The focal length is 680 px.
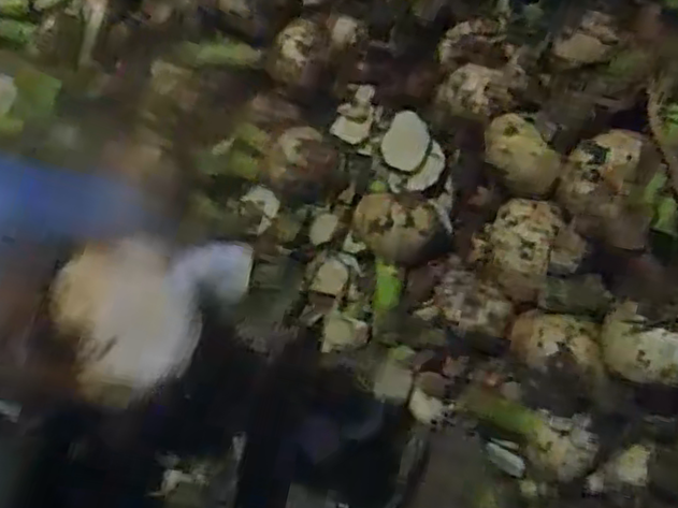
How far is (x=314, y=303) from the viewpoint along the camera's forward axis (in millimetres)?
477

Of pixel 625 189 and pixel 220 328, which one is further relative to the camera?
pixel 220 328

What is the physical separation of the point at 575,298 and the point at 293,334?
0.675 ft

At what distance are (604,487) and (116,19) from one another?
0.484 metres

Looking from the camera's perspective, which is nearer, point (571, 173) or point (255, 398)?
point (571, 173)

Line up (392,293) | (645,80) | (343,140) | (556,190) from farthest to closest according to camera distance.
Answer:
(343,140) → (392,293) → (556,190) → (645,80)

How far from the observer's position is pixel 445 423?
1.487ft

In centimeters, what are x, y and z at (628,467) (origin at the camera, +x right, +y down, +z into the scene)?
(17.4, 12.9, 39.4)

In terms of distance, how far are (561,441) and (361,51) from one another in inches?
11.94

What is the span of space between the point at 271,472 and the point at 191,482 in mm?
51

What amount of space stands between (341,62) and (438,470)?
30.0cm

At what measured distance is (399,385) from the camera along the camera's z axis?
1.516 feet

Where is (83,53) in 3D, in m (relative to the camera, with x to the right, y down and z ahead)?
(-0.195, -0.155, 0.555)

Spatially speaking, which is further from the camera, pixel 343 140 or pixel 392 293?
pixel 343 140

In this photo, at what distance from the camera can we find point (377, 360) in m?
0.468

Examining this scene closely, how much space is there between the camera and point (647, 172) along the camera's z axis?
1.057ft

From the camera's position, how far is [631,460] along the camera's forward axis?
0.391 meters

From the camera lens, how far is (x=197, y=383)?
0.478 meters

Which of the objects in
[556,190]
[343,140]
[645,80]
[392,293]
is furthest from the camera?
[343,140]

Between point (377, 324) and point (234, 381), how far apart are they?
0.350ft

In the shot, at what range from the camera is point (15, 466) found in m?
0.455

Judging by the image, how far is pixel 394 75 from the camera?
0.494 m

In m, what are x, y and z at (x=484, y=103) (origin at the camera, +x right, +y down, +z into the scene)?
(0.084, -0.087, 0.388)
